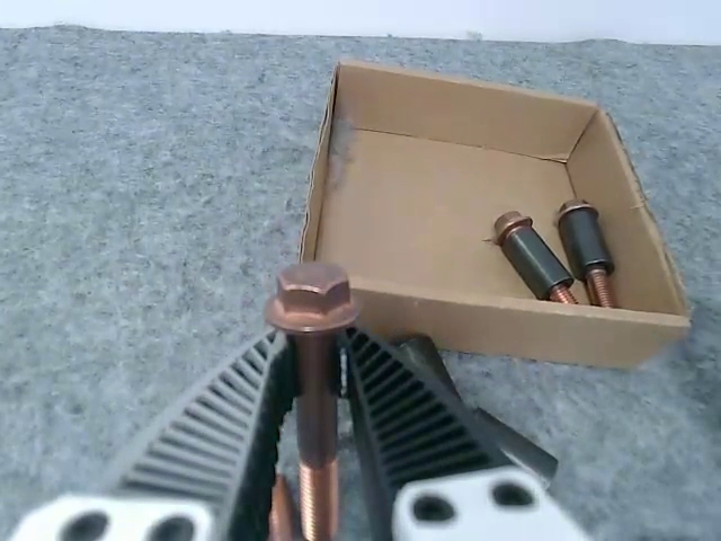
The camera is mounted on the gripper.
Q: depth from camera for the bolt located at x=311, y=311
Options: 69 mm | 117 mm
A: 117 mm
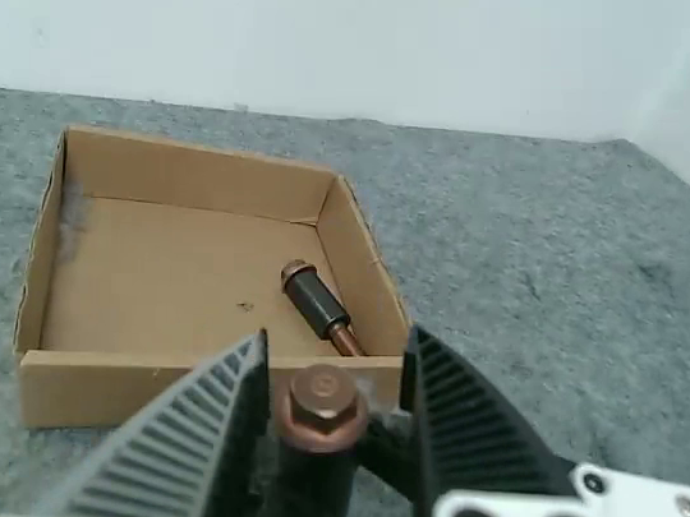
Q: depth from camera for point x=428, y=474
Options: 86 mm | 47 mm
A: 86 mm
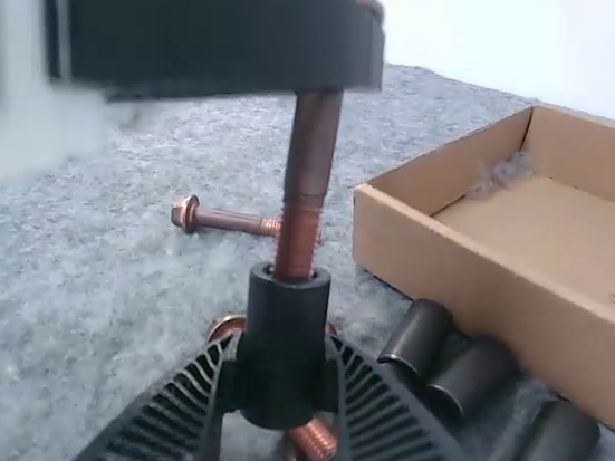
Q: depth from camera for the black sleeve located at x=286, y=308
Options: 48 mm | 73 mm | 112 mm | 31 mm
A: 112 mm
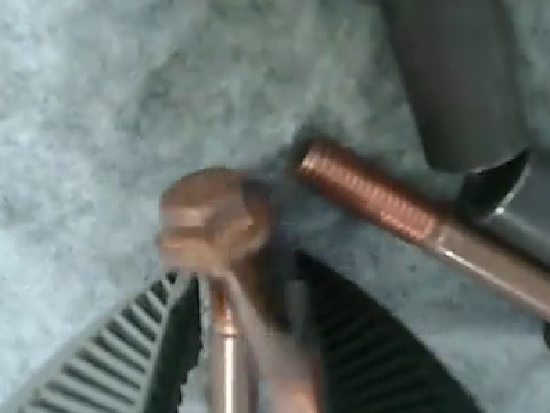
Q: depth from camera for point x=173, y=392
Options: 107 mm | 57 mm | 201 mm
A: 107 mm
